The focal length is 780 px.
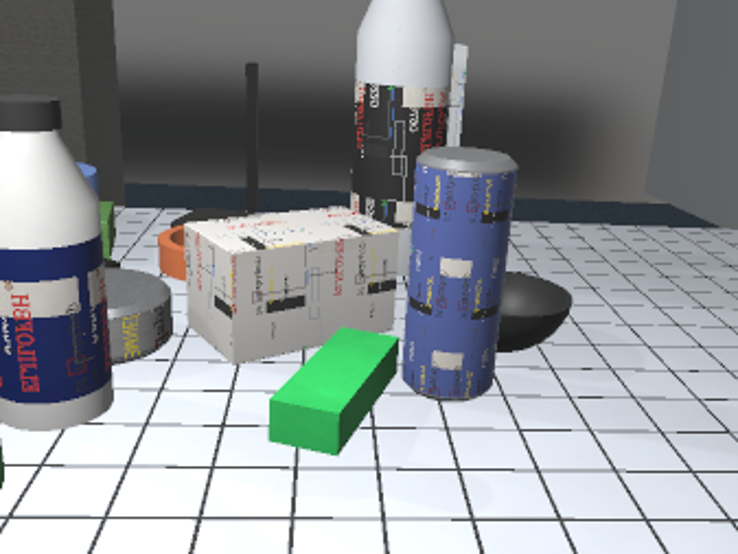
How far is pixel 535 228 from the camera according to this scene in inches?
31.62

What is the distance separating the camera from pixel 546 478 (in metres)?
0.36

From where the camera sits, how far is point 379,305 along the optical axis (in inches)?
20.12

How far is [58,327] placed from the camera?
36.8 centimetres

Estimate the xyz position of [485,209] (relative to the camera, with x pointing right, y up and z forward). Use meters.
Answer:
(0.059, 0.034, 0.392)

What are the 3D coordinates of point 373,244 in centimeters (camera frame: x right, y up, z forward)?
(0.3, 2.1, 49.3)

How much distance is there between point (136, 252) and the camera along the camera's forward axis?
66.0 cm

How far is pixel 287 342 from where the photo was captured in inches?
18.82

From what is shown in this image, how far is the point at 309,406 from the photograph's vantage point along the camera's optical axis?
37.0cm

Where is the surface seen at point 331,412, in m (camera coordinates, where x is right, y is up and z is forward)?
(-0.017, -0.064, 0.365)

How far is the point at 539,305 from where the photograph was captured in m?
0.53

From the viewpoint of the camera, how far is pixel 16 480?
34.2 centimetres

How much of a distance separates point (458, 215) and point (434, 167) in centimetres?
2.7
